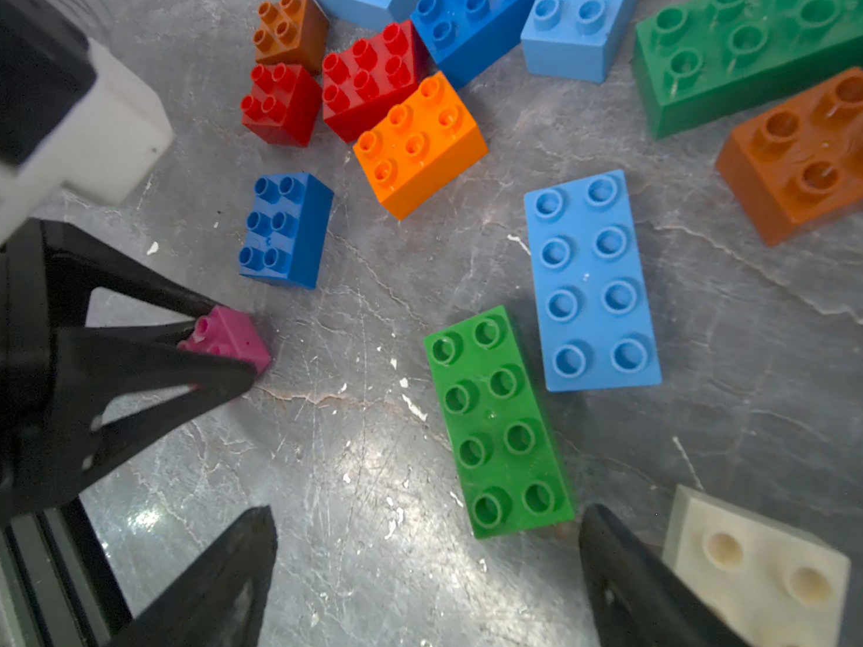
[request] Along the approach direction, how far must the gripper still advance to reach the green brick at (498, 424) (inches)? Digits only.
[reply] 1.4
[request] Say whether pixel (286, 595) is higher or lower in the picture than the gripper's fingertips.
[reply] lower
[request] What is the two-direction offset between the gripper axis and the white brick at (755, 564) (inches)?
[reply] right by 3.1 and down by 0.3
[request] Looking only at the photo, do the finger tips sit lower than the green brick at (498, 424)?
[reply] yes
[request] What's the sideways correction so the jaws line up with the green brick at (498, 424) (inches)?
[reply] right by 0.9
